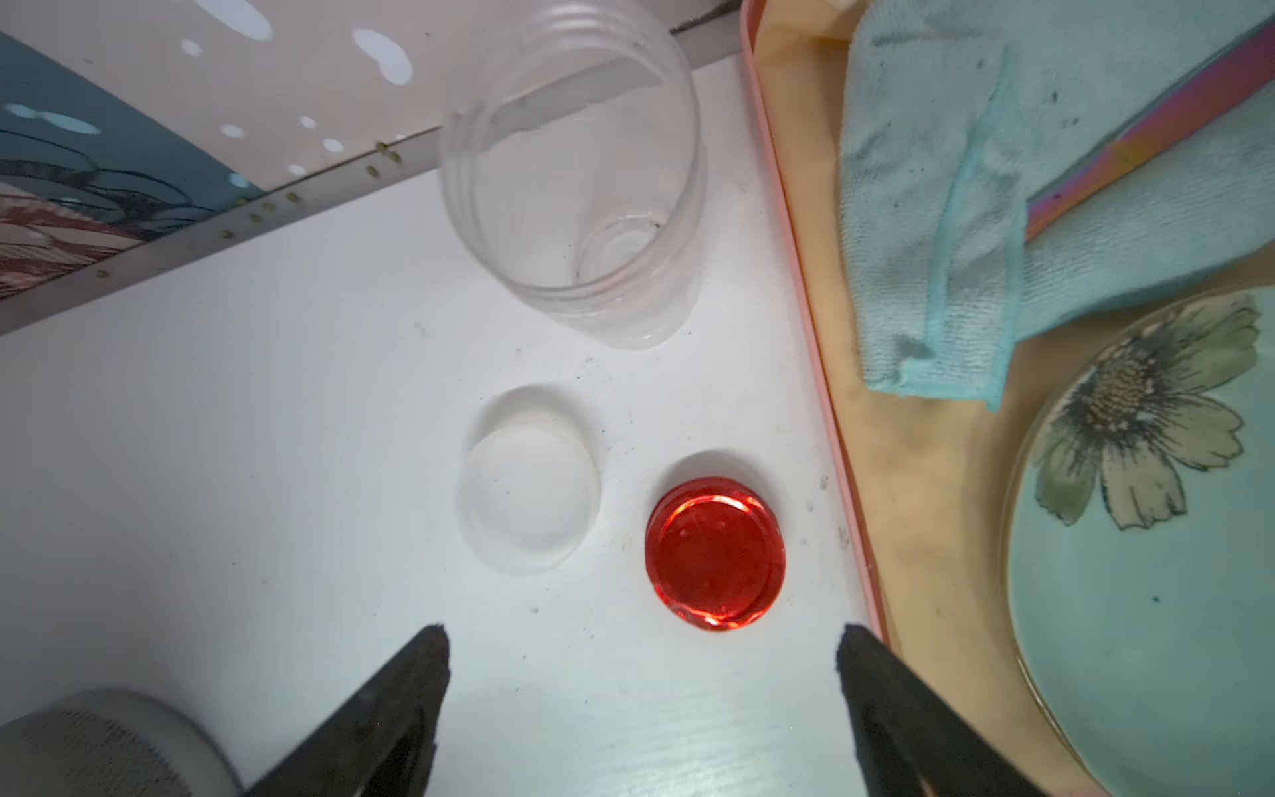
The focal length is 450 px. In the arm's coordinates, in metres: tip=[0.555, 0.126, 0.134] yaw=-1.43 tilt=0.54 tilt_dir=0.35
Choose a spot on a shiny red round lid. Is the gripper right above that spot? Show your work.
Shiny red round lid: pixel (714, 543)
Where the gripper would land: (671, 529)
Offset right in the picture ≈ 0.020 m
Offset up in the picture ≈ -0.005 m
Picture right, in the arm's axes = (cos(yaw), sin(yaw)) = (cos(-1.43), sin(-1.43)) = (0.140, -0.990)
Picture up, in the arm's axes = (-sin(yaw), cos(yaw)) = (0.990, 0.140)
Move = offset right × picture right + offset up × picture up = 0.020 × (0.140, -0.990) + (-0.005) × (0.990, 0.140) = (-0.002, -0.021) m
New position = tip + move = (0.555, 0.126) + (-0.002, -0.021) = (0.553, 0.105) m
Distance to move = √((-0.002)² + (-0.021)²) = 0.021 m
Lined up (within 0.02 m)? 0.021 ≥ 0.02, so no
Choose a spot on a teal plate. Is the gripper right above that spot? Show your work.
Teal plate: pixel (1139, 519)
Where the gripper would land: (671, 529)
Offset right in the picture ≈ 0.186 m
Offset up in the picture ≈ 0.011 m
Picture right, in the arm's axes = (cos(yaw), sin(yaw)) = (cos(-1.43), sin(-1.43)) = (0.140, -0.990)
Picture up, in the arm's axes = (-sin(yaw), cos(yaw)) = (0.990, 0.140)
Move = offset right × picture right + offset up × picture up = 0.186 × (0.140, -0.990) + 0.011 × (0.990, 0.140) = (0.037, -0.183) m
New position = tip + move = (0.555, 0.126) + (0.037, -0.183) = (0.592, -0.057) m
Distance to move = √(0.037² + (-0.183)²) = 0.187 m
Lined up (within 0.02 m)? 0.187 ≥ 0.02, so no
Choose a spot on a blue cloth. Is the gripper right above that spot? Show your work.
Blue cloth: pixel (989, 89)
Where the gripper would land: (671, 529)
Offset right in the picture ≈ 0.115 m
Offset up in the picture ≈ 0.158 m
Picture right, in the arm's axes = (cos(yaw), sin(yaw)) = (cos(-1.43), sin(-1.43)) = (0.140, -0.990)
Picture up, in the arm's axes = (-sin(yaw), cos(yaw)) = (0.990, 0.140)
Move = offset right × picture right + offset up × picture up = 0.115 × (0.140, -0.990) + 0.158 × (0.990, 0.140) = (0.173, -0.092) m
New position = tip + move = (0.555, 0.126) + (0.173, -0.092) = (0.728, 0.034) m
Distance to move = √(0.173² + (-0.092)²) = 0.196 m
Lined up (within 0.02 m)? 0.196 ≥ 0.02, so no
